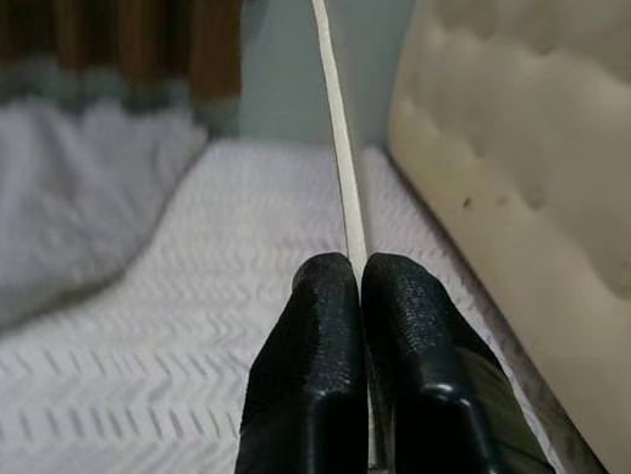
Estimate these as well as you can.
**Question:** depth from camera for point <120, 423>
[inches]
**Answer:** 16.0 in.

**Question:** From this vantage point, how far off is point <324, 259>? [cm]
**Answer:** Looks like 9.4 cm.

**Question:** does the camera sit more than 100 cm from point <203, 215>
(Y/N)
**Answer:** N

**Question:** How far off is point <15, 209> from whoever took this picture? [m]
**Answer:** 0.639 m from the camera.

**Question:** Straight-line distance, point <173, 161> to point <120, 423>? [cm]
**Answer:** About 54.7 cm, straight-line.

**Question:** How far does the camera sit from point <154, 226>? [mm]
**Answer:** It's 698 mm away.

